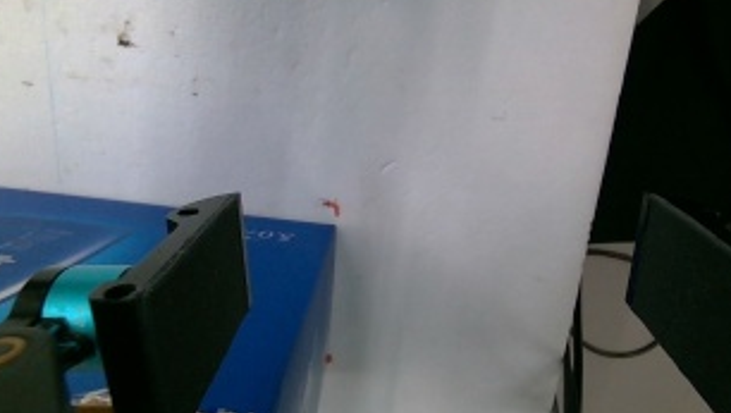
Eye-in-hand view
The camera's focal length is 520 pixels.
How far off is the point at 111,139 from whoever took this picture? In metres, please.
Approximately 0.286 metres.
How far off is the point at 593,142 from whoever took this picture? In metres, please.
Approximately 0.270 metres.
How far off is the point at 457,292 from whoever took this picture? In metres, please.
Approximately 0.298 metres.
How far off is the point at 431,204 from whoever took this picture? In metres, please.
Approximately 0.285 metres.
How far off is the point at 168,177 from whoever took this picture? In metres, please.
Approximately 0.290 metres.
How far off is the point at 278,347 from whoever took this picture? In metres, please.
Approximately 0.169 metres.
